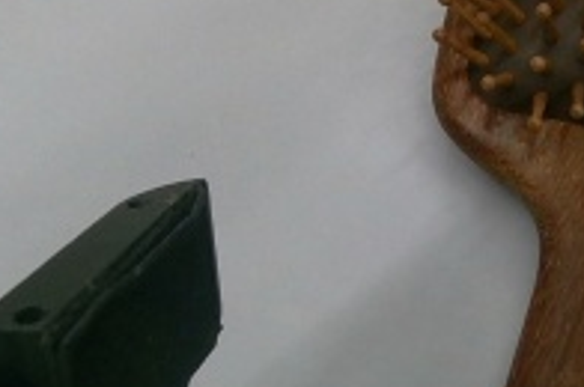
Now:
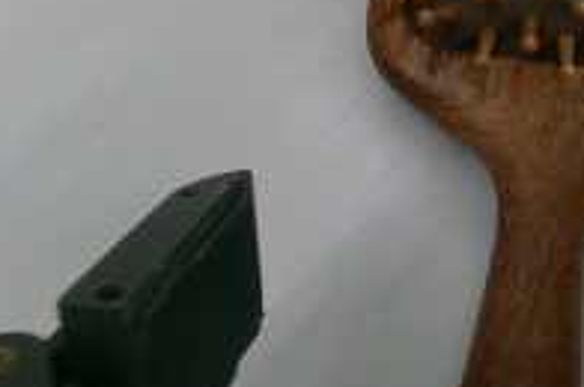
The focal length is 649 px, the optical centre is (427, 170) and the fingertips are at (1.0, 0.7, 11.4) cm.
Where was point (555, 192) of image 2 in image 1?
out of view
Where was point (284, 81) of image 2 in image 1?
[353, 127]
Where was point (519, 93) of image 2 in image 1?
[565, 153]
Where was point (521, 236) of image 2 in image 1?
[559, 280]
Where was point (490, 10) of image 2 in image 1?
[543, 78]
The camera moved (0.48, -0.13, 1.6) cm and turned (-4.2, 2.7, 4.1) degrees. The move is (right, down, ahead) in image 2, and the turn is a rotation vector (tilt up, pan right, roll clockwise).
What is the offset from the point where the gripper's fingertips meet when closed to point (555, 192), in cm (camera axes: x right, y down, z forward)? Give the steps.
Match in image 1: out of view, so can't triangulate
Estimated depth ≈ 12.1 cm
Right of the camera = (x − centre x) × depth / focal length = (555 − 427) × 12.1 / 649 = 2.4 cm
Down from the camera = (y − centre y) × depth / focal length = (192 − 170) × 12.1 / 649 = 0.4 cm
From the fingertips = (right, down, depth) − fingertips = (2.4, 0.4, 12.1) − (1.0, 0.7, 11.4) = (1.4, -0.3, 0.7) cm
If I closed now, would that point be between the fingertips? maybe
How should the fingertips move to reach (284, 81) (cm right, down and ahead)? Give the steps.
Match in image 1: (353, 127)
Lens distortion: small
Corrected for the turn = (353, 127) rotated by (4.2, -2.7, -4.1) degrees = (317, 85)
Parallax in x = 317 − 284 = 33 px
Pixels from centre = 317 − 427 = -110 px
Depth = (focal length × move right − pixels from centre × move ahead) / parallax = (649 × 0.48 − (-110) × 1.6) / 33 = (311.52 − (-176)) / 33 = 487.52 / 33 = 14.8 cm
Right of the camera = (x − centre x) × depth / focal length = (284 − 427) × 14.8 / 649 = -3.3 cm
Down from the camera = (y − centre y) × depth / focal length = (81 − 170) × 14.8 / 649 = -2.0 cm
From the fingertips = (right, down, depth) − fingertips = (-3.3, -2.0, 14.8) − (1.0, 0.7, 11.4) = (-4.3, -2.7, 3.4) cm
If I closed now, would that point be between the fingertips? no
